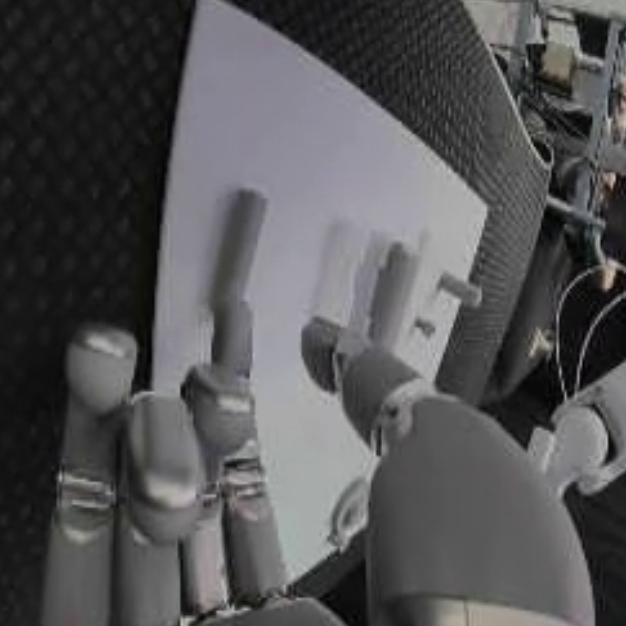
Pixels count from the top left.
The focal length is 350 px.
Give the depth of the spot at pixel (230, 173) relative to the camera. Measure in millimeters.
About 158mm from the camera.
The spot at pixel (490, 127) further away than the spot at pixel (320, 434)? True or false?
True
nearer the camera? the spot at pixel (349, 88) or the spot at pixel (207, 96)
The spot at pixel (207, 96) is closest.
